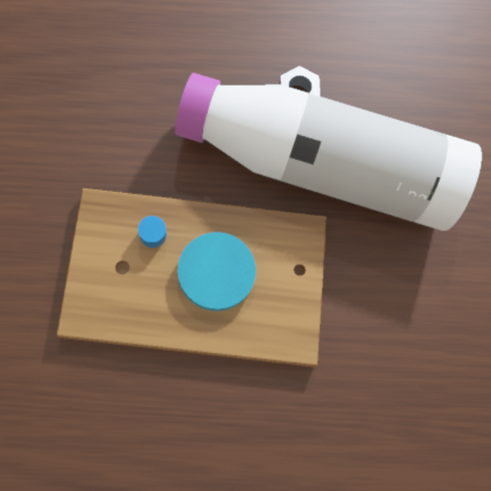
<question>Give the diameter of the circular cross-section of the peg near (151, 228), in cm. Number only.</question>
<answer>1.3</answer>
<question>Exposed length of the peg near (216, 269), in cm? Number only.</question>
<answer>0.7</answer>
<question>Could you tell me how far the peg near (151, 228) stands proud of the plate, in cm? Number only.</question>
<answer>1.0</answer>
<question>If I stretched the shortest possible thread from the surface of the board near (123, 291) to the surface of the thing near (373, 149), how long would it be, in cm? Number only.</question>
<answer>1.0</answer>
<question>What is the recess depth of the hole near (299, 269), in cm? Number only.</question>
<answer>0.5</answer>
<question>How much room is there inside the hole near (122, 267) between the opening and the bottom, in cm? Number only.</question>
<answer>0.4</answer>
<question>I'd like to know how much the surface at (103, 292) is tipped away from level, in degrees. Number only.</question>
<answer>0</answer>
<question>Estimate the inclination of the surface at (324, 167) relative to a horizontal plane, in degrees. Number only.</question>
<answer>51</answer>
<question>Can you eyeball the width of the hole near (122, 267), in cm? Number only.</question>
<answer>0.7</answer>
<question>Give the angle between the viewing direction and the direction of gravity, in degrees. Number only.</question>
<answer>16</answer>
